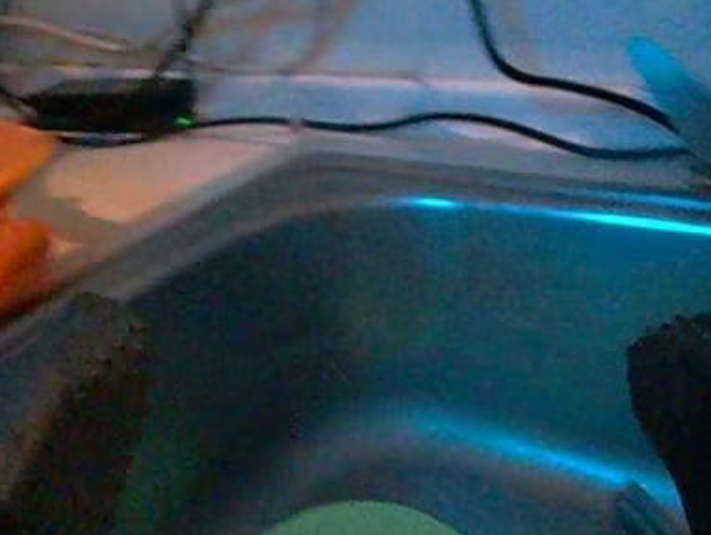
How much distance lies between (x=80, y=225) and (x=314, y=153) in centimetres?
16.1

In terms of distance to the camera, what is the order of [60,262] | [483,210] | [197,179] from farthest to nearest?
[197,179] > [483,210] > [60,262]

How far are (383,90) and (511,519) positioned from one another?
0.979 feet

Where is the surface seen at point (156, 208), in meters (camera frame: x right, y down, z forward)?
(-0.120, -0.035, 0.448)

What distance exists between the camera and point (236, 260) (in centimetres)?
40.9

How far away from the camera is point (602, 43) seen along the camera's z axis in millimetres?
436

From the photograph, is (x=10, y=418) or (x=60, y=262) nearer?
(x=10, y=418)

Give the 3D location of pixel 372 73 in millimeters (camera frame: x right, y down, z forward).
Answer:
(12, -138, 535)

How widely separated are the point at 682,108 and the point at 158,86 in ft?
1.30

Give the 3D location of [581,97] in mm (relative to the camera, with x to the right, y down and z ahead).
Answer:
(139, -104, 458)

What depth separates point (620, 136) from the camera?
0.45 m

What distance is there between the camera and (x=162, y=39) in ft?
1.98

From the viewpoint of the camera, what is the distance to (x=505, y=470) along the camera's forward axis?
45.8 cm

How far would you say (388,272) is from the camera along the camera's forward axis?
0.45 meters

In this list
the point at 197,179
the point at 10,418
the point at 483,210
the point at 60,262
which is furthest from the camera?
the point at 197,179

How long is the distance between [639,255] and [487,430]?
149 millimetres

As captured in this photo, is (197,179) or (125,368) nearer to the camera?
(125,368)

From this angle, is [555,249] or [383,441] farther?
[383,441]

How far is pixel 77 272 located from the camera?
0.36 meters

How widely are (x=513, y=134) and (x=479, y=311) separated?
0.405 feet

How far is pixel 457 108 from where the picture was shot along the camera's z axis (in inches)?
19.96

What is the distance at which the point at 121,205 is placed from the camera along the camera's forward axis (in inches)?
17.95

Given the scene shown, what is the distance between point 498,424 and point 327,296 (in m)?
0.14
